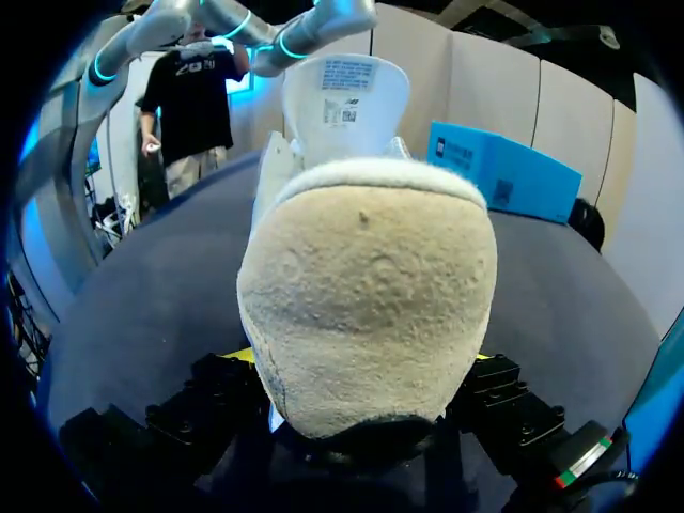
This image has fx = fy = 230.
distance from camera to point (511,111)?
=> I'd say 119.6 centimetres.
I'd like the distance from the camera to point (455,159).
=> Looks like 44.9 centimetres.
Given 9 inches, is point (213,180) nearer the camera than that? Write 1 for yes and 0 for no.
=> 0
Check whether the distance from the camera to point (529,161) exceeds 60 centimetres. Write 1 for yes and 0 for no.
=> 0
